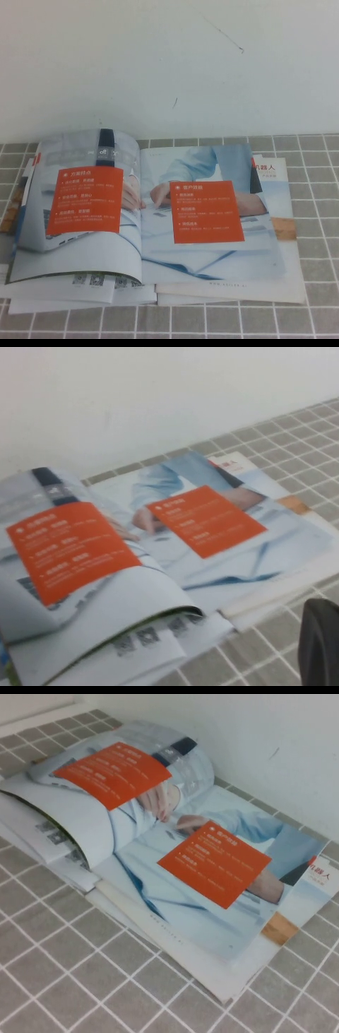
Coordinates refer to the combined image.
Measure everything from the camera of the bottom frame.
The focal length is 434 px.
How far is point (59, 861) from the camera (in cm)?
52.2
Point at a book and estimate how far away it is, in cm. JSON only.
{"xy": [213, 861], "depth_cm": 57.2}
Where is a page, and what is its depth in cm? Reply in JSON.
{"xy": [113, 774], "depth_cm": 59.0}
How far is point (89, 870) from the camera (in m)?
0.519
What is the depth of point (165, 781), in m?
0.624
